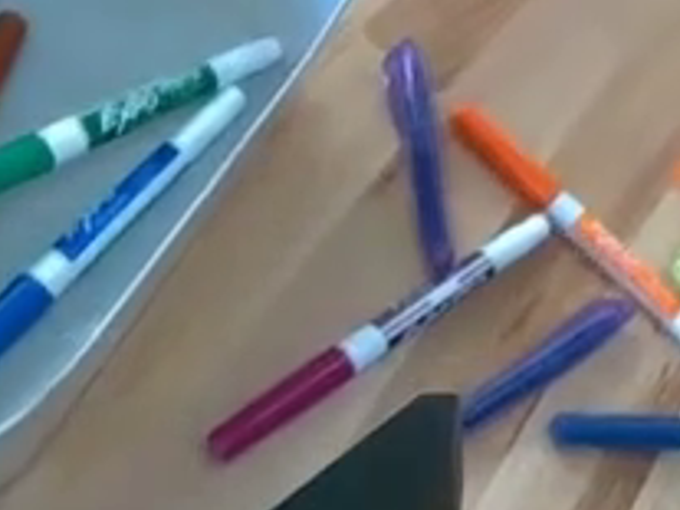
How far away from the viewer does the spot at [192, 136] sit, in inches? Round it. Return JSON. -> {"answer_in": 13}
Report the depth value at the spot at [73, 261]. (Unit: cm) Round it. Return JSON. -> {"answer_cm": 31}
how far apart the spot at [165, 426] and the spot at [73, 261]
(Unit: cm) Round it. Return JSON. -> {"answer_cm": 5}
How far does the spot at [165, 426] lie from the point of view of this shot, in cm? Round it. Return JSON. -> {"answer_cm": 31}
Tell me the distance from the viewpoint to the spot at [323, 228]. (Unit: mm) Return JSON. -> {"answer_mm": 352}
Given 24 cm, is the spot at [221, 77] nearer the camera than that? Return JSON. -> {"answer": false}
